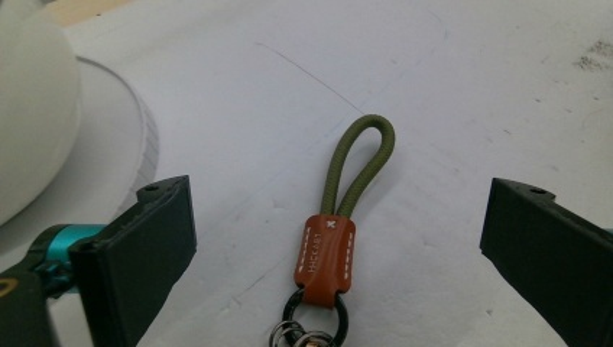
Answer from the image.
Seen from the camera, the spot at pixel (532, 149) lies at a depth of 186 millimeters.
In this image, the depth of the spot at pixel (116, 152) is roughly 159 millimeters.
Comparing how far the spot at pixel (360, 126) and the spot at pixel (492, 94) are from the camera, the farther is the spot at pixel (492, 94).
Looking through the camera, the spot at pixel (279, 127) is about 187 millimeters away.
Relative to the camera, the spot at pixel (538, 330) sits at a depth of 134 millimeters.
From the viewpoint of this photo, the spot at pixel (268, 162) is 174 millimeters away.
